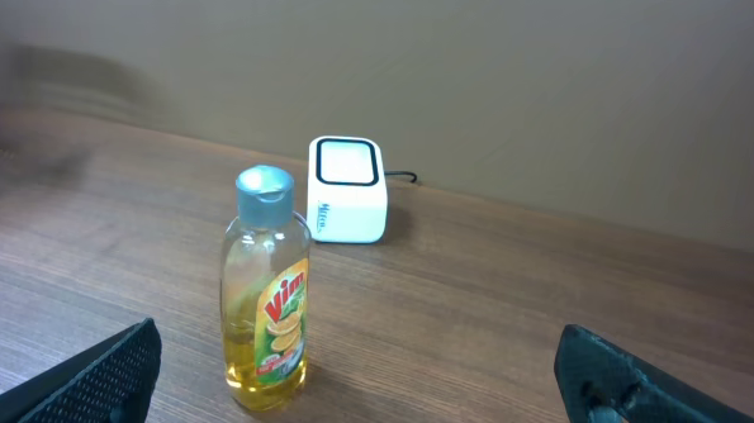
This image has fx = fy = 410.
- with the gripper stationary, does the bottle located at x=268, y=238 need to move left to line up with it?
(A) Yes
(B) No
- (B)
- Looking through the camera, how would the white barcode scanner located at x=346, y=212 have to move, left/right, up/down and forward/back, to end up at the bottle located at x=268, y=238?
(A) right 1.5 in / down 0.2 in / back 8.9 in
(B) left 1.5 in / down 0.2 in / back 8.9 in
- (B)
